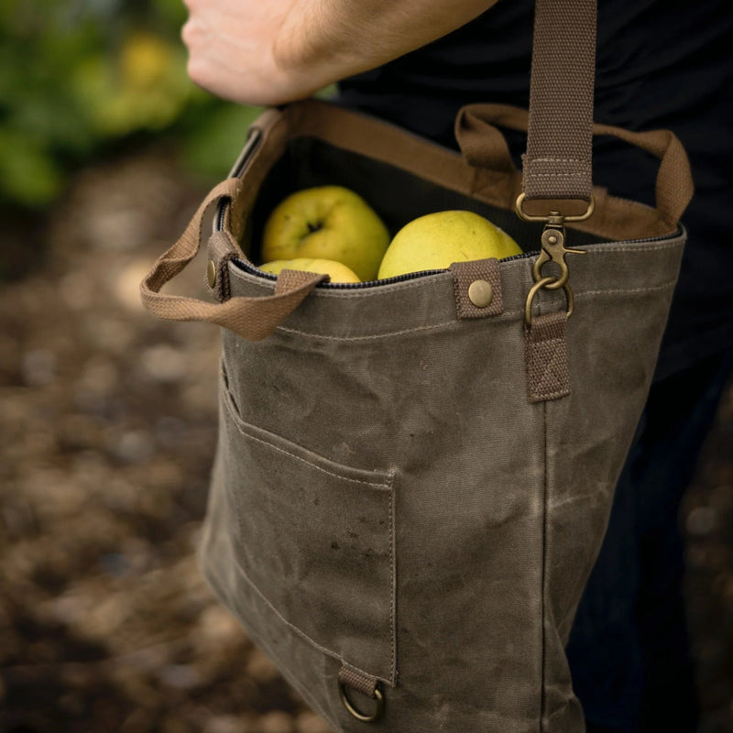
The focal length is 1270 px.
Between the brass d-ring located at (539, 288) and the canvas handle loop located at (518, 119), the distance is 17.5 centimetres.
Of the brass hardware located at (552, 256) and the canvas handle loop located at (518, 119), the more remote from the camera is the canvas handle loop.
In camera coordinates, the brass d-ring located at (539, 288) has a depth of 69.2 centimetres.
By my estimate, the yellow green apple located at (444, 244) is 75.5 centimetres from the camera.
The point at (455, 504) appears at a camera distance of 71.6 centimetres.
